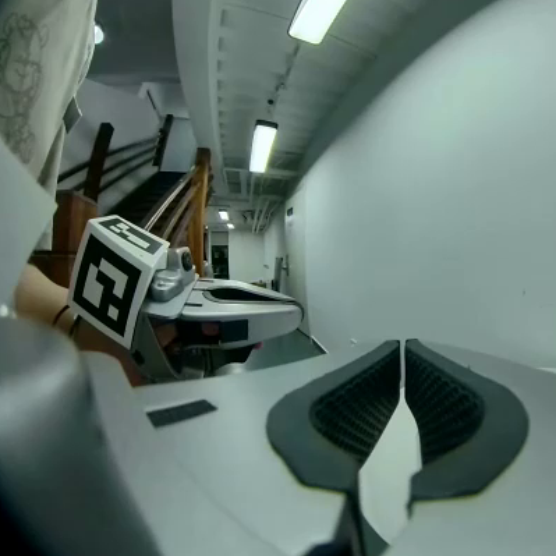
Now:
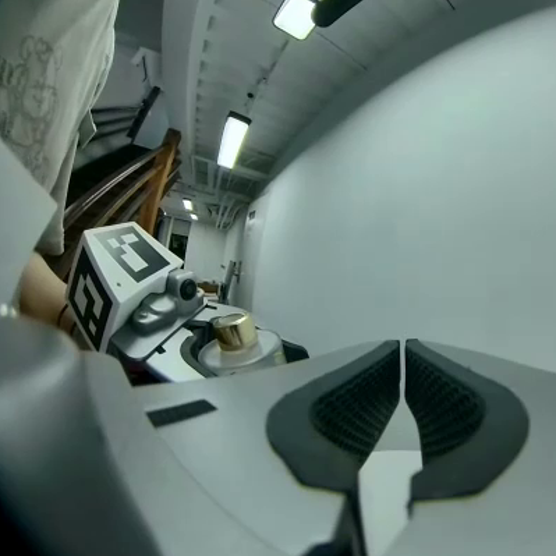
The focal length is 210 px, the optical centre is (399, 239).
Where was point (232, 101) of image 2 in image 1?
[254, 110]
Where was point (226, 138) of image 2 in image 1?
[256, 145]
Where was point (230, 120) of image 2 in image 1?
[258, 128]
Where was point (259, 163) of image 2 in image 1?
[288, 162]
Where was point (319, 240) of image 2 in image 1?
[367, 218]
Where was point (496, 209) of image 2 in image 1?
[520, 164]
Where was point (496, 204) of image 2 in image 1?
[520, 160]
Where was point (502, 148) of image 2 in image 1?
[517, 114]
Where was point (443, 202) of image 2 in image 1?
[476, 166]
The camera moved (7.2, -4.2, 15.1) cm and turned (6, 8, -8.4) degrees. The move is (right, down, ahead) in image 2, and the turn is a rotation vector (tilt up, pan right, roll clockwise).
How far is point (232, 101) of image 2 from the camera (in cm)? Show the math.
Same point in image 1: (254, 110)
Lens distortion: too large to triangulate
Depth by eye ≈ 146.7 cm
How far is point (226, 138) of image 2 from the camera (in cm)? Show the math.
Same point in image 1: (256, 145)
Lens distortion: too large to triangulate
Depth by eye ≈ 152.8 cm
